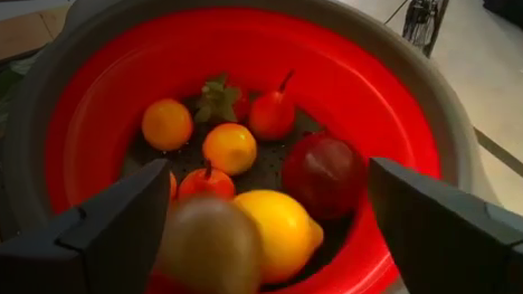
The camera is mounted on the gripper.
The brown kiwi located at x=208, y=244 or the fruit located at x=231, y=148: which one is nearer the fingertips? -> the brown kiwi
